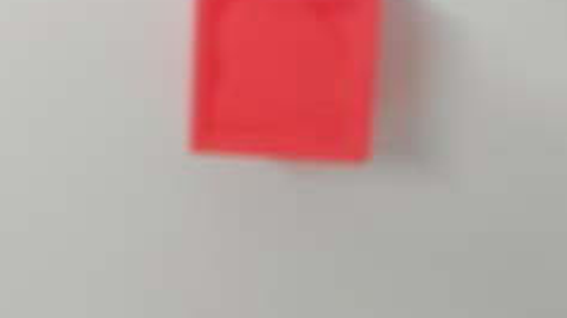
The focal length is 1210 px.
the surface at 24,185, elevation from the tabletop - 0.0 inches
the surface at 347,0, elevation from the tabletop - 2.0 inches
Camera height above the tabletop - 16.1 inches
